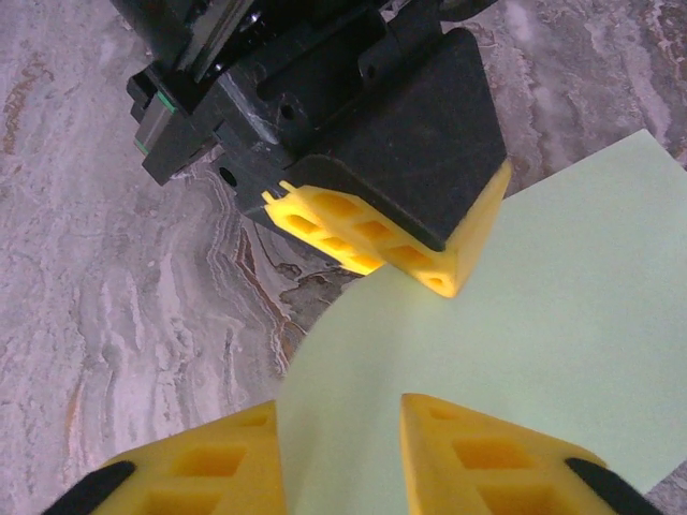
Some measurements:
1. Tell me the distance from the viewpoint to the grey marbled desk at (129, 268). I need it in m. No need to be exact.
0.17 m
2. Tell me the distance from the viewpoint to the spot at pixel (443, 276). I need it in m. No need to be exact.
0.11 m
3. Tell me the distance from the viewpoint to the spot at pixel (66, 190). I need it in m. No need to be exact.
0.19 m
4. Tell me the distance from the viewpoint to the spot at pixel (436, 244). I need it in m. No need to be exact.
0.09 m
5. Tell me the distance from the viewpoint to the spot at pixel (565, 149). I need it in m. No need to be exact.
0.19 m
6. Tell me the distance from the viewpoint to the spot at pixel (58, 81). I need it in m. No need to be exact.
0.22 m
